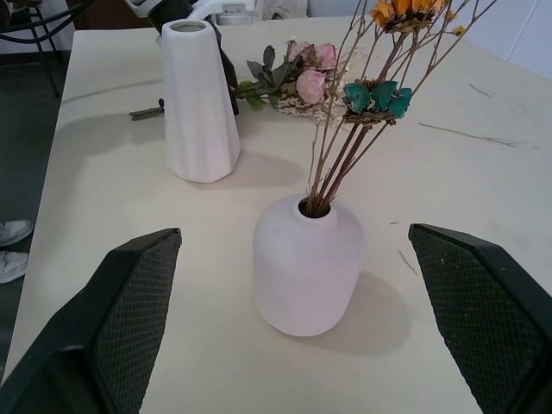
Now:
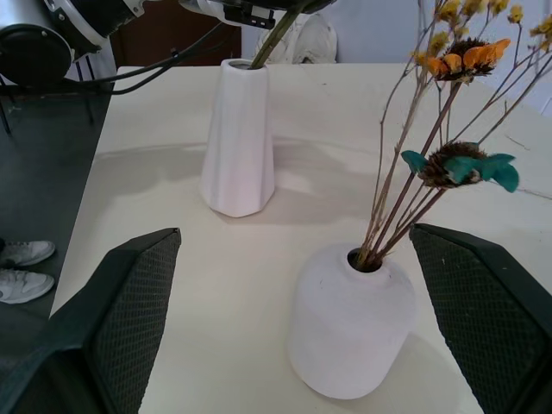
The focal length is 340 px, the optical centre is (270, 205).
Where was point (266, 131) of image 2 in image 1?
[225, 91]
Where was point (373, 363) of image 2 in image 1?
[328, 301]
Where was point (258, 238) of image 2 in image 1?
[226, 198]
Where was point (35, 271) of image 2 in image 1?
[16, 250]
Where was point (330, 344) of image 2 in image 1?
[288, 287]
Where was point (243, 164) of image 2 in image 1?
[205, 126]
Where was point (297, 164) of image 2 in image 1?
[263, 124]
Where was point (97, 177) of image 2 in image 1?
[61, 149]
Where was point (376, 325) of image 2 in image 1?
[327, 266]
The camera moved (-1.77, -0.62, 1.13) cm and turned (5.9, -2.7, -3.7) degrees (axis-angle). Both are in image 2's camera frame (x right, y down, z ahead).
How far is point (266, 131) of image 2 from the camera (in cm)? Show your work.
In image 1: (225, 91)
Lens distortion: small
Without the rotation = (225, 91) rotated by (-5.9, 2.7, 3.7) degrees = (248, 127)
Disparity in x = 248 - 266 = -18 px
Pixels from centre = 248 - 270 = -22 px
Depth = (focal length * move right - pixels from centre * move ahead) / disparity = (340 * (-1.77) - (-22) * 1.13) / (-18) = (-601.8 - (-24.86)) / (-18) = -576.94 / (-18) = 32.1 cm
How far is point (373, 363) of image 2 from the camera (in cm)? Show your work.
In image 1: (328, 301)
Lens distortion: small
Without the rotation = (328, 301) rotated by (-5.9, 2.7, 3.7) degrees = (339, 345)
Disparity in x = 339 - 373 = -34 px
Pixels from centre = 339 - 270 = 69 px
Depth = (focal length * move right - pixels from centre * move ahead) / disparity = (340 * (-1.77) - 69 * 1.13) / (-34) = (-601.8 - 77.97) / (-34) = -679.77 / (-34) = 20.0 cm
